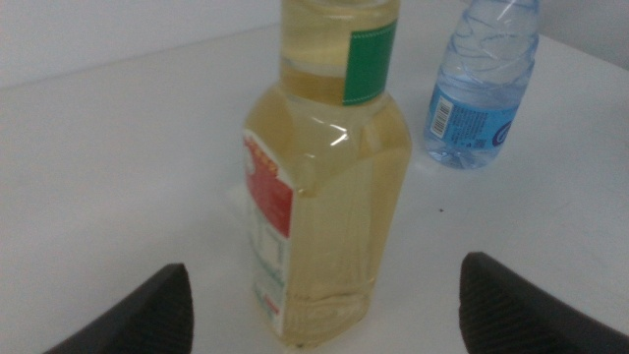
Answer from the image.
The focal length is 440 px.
1. how far between the bottle seen at 329,197 and the surface at 516,319
A rough figure will do.
Straight line: 0.10 meters.
2. What's the spatial distance between the surface at 517,337 and the surface at 114,265? A rough figure will do.
I get 0.25 meters.
3. Find the depth of the surface at 517,337. A rough figure will do.
0.09 meters.
4. Please tell me the depth of the bottle seen at 329,197 as seen from the camera. A rough figure will do.
The depth is 0.19 meters.
